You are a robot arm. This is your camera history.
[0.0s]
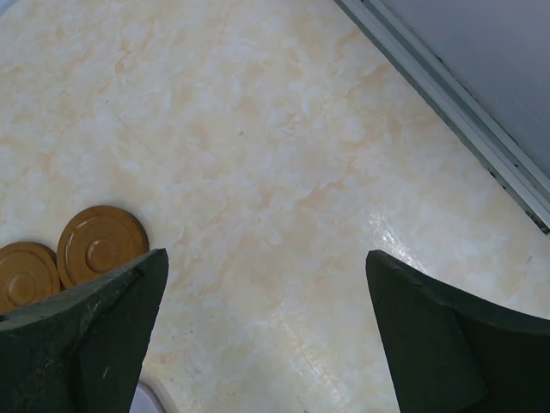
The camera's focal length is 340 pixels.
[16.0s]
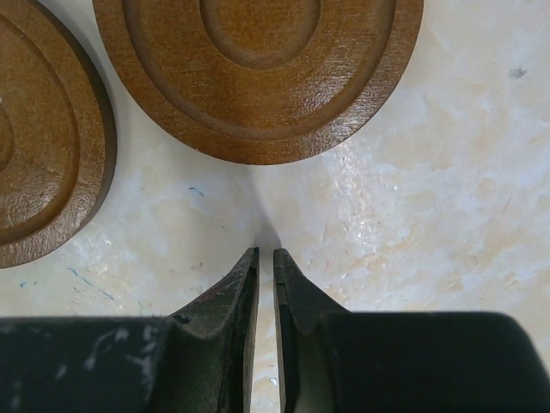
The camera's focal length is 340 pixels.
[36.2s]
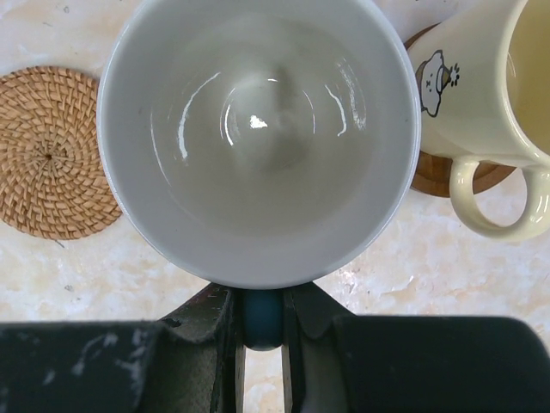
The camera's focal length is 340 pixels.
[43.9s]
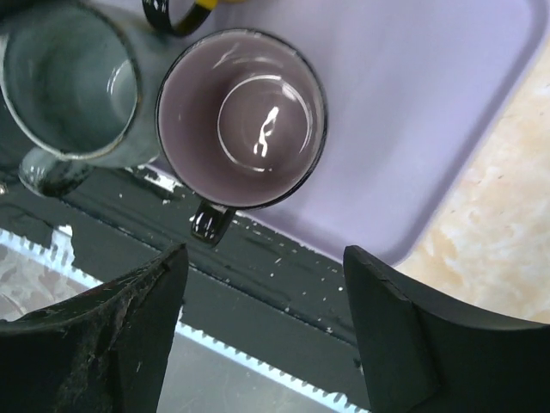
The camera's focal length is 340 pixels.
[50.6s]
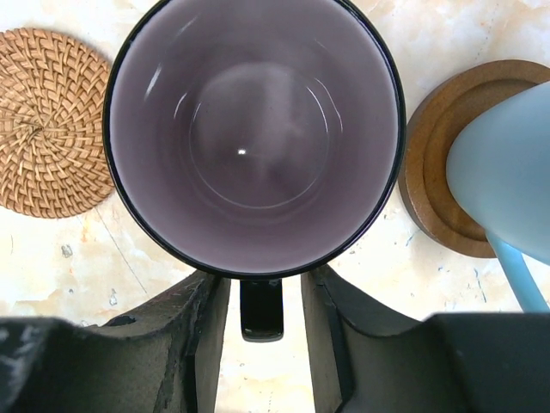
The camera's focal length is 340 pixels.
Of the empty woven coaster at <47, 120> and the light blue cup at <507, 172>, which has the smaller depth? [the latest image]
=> The light blue cup is closest.
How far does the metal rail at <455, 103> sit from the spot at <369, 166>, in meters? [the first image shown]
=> Roughly 0.105m.
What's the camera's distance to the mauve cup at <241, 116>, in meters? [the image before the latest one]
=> About 0.230m.
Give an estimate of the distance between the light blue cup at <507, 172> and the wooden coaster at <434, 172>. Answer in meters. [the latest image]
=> I get 0.058m.
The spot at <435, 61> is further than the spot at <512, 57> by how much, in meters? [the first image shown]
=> It's 0.063m deeper.
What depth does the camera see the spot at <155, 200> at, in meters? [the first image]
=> Approximately 0.376m.
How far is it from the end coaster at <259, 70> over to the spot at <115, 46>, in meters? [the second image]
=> It's about 0.049m.
